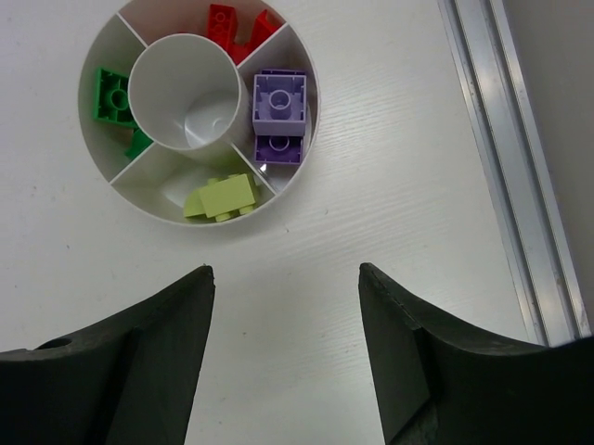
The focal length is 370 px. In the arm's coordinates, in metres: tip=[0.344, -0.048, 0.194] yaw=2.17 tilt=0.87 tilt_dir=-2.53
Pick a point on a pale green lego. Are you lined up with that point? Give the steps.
Pale green lego: at (229, 197)
Going straight down, the gripper lands at: (296, 246)
Gap right in the image: about -0.038 m
Gap up in the image: about 0.037 m
Image right, in the arm's axes = (cos(yaw), sin(yaw)) = (cos(2.17), sin(2.17)) = (-0.564, 0.826)
Image up, in the arm's axes = (-sin(yaw), cos(yaw)) = (-0.826, -0.564)
Move = gap right * image right + gap up * image up = -0.038 * (-0.564, 0.826) + 0.037 * (-0.826, -0.564) = (-0.009, -0.052) m
New position = tip + move = (0.344, -0.048) + (-0.009, -0.052) = (0.335, -0.100) m
Distance to move = sqrt((-0.009)^2 + (-0.052)^2) = 0.053 m
Lined up (within 0.02 m)? 0.053 >= 0.02, so no
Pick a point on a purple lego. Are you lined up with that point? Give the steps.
Purple lego: at (279, 93)
Going straight down, the gripper lands at: (296, 246)
Gap right in the image: about -0.006 m
Gap up in the image: about 0.097 m
Image right, in the arm's axes = (cos(yaw), sin(yaw)) = (cos(2.17), sin(2.17)) = (-0.564, 0.826)
Image up, in the arm's axes = (-sin(yaw), cos(yaw)) = (-0.826, -0.564)
Move = gap right * image right + gap up * image up = -0.006 * (-0.564, 0.826) + 0.097 * (-0.826, -0.564) = (-0.077, -0.060) m
New position = tip + move = (0.344, -0.048) + (-0.077, -0.060) = (0.267, -0.108) m
Distance to move = sqrt((-0.077)^2 + (-0.060)^2) = 0.098 m
Lined up (within 0.02 m)? 0.098 >= 0.02, so no
